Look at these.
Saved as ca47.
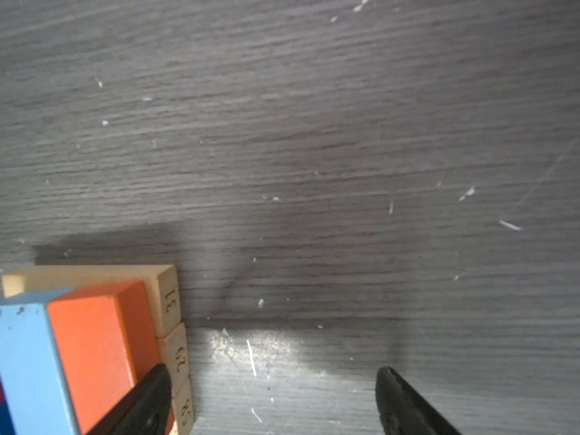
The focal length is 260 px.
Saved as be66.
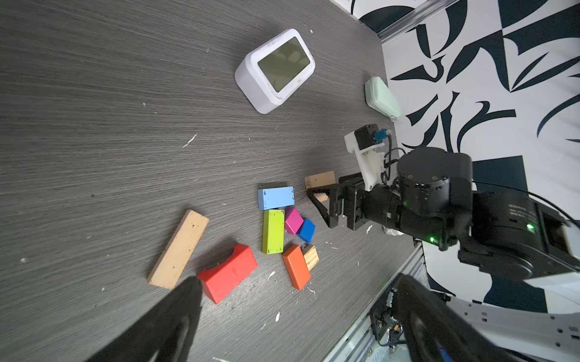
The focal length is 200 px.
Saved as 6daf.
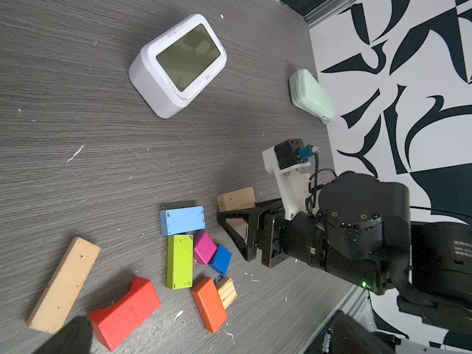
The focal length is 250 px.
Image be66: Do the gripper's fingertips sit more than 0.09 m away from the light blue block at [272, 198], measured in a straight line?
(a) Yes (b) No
a
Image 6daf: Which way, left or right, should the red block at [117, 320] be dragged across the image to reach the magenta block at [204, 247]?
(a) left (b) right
b
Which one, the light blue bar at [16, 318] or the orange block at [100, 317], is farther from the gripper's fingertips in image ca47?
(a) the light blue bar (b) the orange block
a
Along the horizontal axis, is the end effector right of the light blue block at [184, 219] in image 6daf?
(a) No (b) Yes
b
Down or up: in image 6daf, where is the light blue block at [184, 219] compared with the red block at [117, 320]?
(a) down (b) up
b
